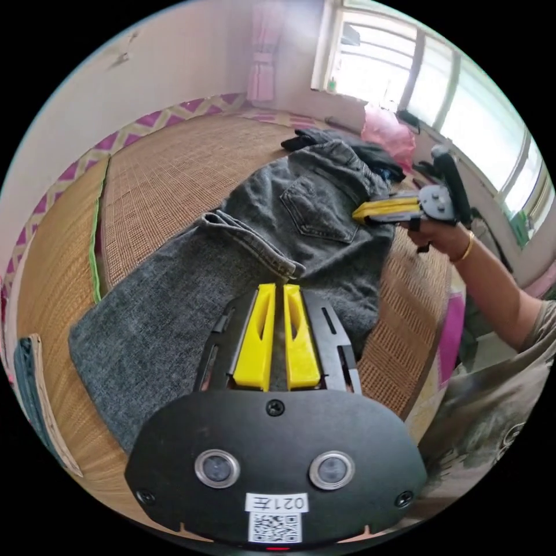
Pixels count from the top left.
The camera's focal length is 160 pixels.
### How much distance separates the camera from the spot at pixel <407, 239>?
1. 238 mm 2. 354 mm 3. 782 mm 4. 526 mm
4. 526 mm

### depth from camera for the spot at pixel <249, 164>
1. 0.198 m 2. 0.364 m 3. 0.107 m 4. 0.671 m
4. 0.671 m

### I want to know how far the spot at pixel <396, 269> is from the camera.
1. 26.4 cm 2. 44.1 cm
2. 44.1 cm

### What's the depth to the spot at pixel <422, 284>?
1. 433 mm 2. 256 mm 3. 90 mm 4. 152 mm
1. 433 mm

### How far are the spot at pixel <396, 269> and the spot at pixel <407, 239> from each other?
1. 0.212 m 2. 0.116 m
1. 0.212 m

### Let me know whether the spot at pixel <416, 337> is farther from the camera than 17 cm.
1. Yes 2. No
1. Yes

